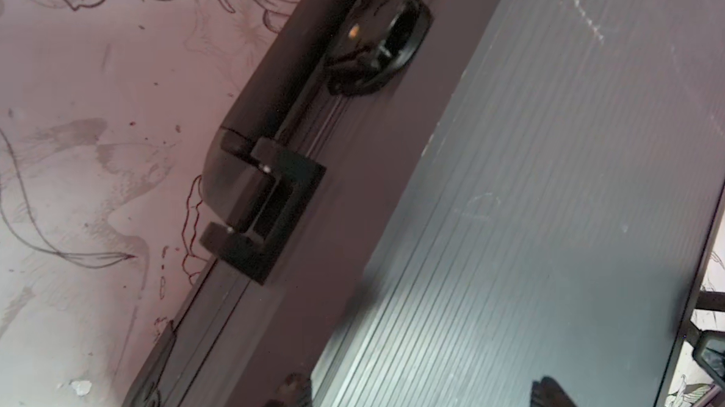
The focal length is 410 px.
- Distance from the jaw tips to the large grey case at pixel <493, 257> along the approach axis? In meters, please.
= 0.041
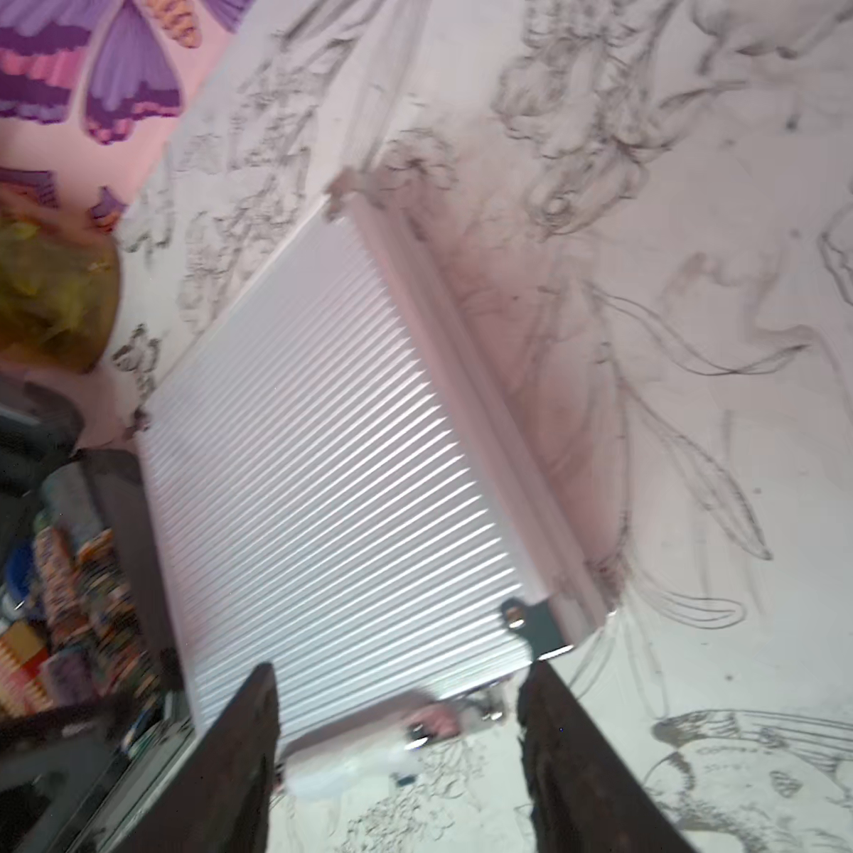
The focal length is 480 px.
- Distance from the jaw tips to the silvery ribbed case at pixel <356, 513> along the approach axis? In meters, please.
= 0.098
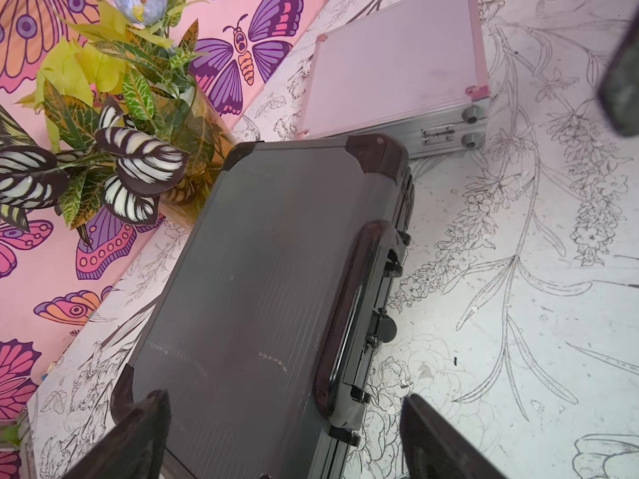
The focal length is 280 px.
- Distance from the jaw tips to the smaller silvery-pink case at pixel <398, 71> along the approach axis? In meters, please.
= 0.333
